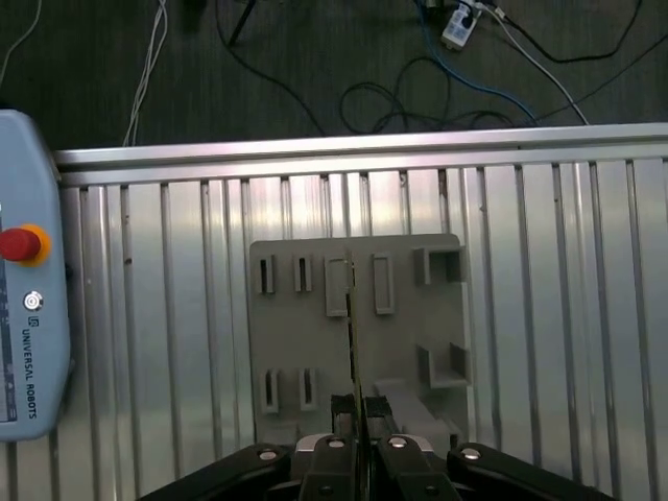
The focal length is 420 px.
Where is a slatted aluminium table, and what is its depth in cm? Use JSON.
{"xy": [585, 292], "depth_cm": 42.2}
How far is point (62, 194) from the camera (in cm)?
40.3
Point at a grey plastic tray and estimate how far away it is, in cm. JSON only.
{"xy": [397, 344], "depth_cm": 40.4}
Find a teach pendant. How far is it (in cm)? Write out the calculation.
Position in the image: (31, 313)
Edge pixels: (35, 128), (35, 438)
Span in pixels = 438 - 128 = 310 px
Actual span: about 27.8 cm
Distance from the camera = focal length * actual span / span in pixels = 420 * 27.8 / 310 = 37.7 cm
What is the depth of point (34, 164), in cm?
36.3
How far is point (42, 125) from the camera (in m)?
1.246
